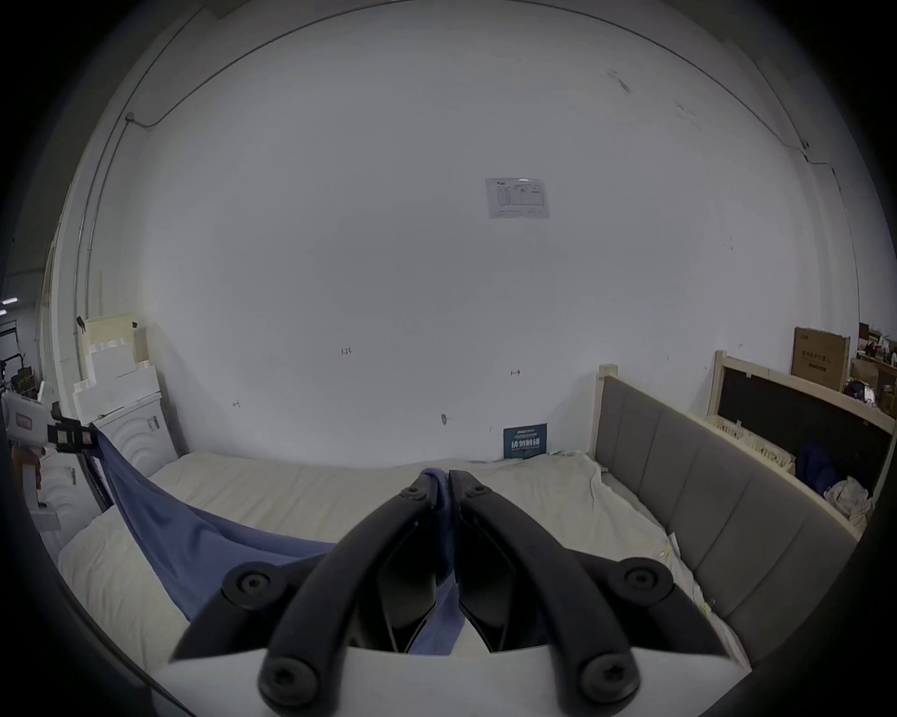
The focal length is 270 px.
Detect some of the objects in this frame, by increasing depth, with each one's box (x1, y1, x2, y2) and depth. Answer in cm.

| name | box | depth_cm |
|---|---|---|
| white paper sheet | [485, 178, 549, 218] | 83.2 |
| dark blue sign | [504, 424, 547, 459] | 99.9 |

